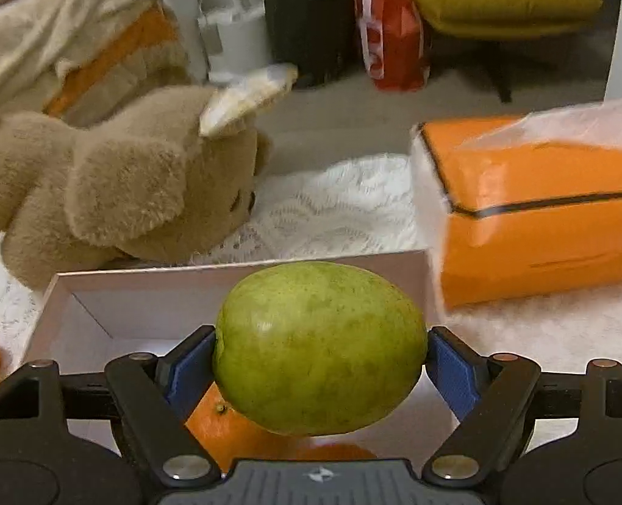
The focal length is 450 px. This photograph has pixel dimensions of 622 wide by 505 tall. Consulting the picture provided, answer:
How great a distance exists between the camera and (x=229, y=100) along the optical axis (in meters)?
0.238

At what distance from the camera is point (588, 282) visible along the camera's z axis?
0.227 metres

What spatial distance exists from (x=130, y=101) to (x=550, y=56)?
4.602ft

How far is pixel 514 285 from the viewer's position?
224 millimetres

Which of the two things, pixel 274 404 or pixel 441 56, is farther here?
pixel 441 56

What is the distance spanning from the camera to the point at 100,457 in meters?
0.055

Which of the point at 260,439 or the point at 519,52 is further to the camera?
the point at 519,52

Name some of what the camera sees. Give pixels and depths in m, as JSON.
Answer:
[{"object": "green pear", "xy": [319, 347], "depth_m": 0.110}]

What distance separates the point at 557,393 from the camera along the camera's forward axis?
77mm

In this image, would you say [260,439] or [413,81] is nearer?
[260,439]

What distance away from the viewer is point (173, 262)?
0.276 metres

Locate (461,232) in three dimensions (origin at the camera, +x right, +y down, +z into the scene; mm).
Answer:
(69, -9, 204)

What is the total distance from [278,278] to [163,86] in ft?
2.279

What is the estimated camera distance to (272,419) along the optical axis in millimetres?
116

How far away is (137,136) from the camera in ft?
0.744

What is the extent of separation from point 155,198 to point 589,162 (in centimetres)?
22.5

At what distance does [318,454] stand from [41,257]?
208 millimetres

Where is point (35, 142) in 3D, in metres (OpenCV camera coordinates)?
(-0.181, -0.069, 0.254)
